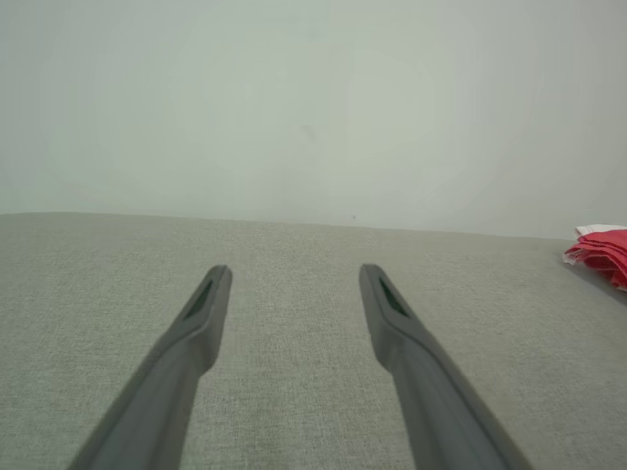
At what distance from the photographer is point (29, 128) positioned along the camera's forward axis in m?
0.46

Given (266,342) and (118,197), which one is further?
(118,197)

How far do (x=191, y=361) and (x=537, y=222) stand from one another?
3.011 ft

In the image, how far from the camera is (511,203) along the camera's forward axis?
753 millimetres

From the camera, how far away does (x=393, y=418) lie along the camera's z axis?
0.19m

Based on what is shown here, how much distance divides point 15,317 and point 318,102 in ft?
1.65

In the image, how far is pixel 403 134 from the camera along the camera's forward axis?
2.017ft

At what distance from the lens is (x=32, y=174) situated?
0.49m

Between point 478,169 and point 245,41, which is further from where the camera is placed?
point 478,169

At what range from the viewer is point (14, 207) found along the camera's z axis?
20.29 inches

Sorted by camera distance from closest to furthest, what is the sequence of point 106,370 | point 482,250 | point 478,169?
point 106,370, point 482,250, point 478,169

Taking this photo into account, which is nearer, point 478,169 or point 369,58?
point 369,58

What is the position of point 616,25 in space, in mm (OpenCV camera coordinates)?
(562, -389, 585)

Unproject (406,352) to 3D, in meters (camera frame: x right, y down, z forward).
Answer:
(0.021, 0.027, 0.076)

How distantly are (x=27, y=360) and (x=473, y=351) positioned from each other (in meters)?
0.30

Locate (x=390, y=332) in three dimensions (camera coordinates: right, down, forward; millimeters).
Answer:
(19, 24, 81)

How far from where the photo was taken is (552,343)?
27.3 centimetres

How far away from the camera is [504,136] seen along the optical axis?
660mm

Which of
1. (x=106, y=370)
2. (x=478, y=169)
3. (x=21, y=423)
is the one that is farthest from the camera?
(x=478, y=169)

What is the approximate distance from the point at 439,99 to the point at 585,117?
34.2cm

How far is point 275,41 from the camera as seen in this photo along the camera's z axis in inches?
19.13

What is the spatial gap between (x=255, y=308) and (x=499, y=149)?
0.65 metres

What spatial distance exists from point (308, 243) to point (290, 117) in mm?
299
